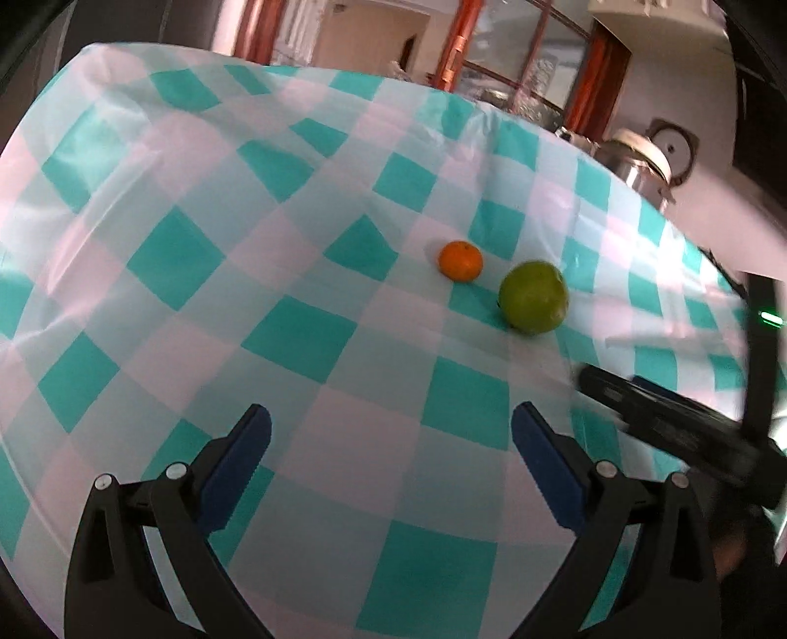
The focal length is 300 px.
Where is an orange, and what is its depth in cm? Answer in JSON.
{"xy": [460, 260], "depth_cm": 25.5}
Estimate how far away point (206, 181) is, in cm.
16.1
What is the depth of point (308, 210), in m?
0.223
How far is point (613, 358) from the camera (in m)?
0.264
